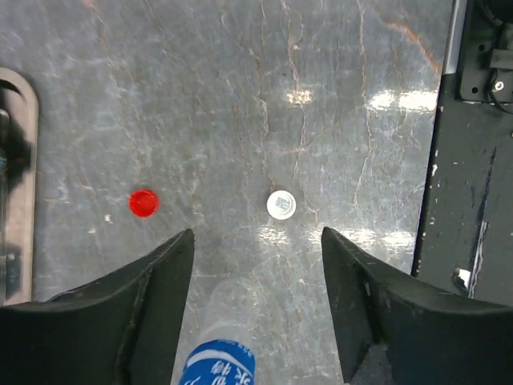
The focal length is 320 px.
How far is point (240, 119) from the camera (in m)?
0.333
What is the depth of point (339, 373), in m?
0.385
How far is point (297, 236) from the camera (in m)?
0.354
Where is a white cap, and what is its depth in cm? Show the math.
Pixel: (280, 202)
Endpoints: (281, 190), (281, 219)
Size in the image = 219 - 190 = 29 px
Actual size ~ 3.2 cm
Depth = focal length * actual size / size in the image = 320 * 3.2 / 29 = 35.3 cm
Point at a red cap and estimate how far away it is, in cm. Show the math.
Pixel: (143, 200)
Endpoints: (129, 203), (157, 203)
Size in the image = 157 - 129 = 28 px
Actual size ~ 3.0 cm
Depth = focal length * actual size / size in the image = 320 * 3.0 / 28 = 34.3 cm
